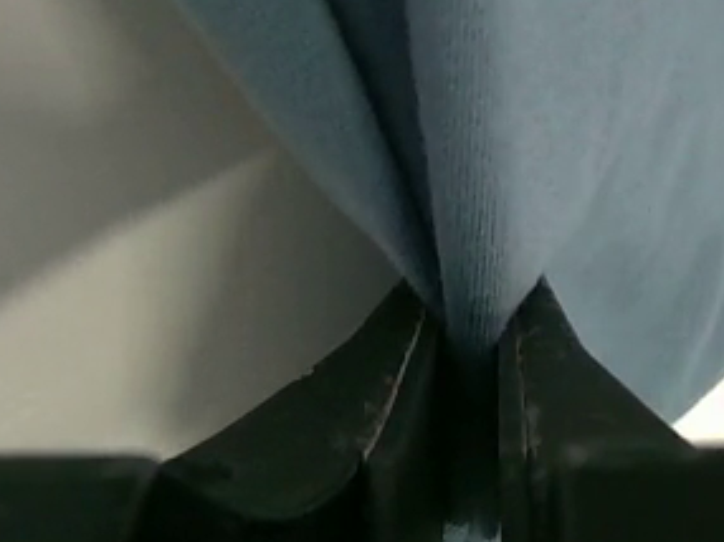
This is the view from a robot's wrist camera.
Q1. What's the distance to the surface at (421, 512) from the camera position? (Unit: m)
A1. 0.109 meters

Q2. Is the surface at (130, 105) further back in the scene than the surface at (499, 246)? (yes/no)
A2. yes

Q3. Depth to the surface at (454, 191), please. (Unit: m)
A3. 0.115 meters

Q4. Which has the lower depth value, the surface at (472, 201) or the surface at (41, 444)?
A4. the surface at (472, 201)

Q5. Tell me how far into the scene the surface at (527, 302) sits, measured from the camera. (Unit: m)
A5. 0.122 meters

